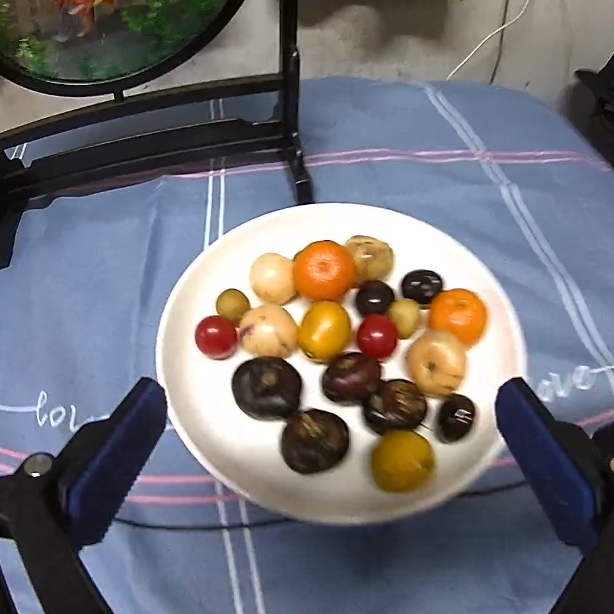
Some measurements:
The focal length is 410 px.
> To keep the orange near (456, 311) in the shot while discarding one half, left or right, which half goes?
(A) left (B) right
(A)
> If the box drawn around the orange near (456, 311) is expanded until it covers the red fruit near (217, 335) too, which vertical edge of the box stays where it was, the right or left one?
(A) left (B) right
(B)
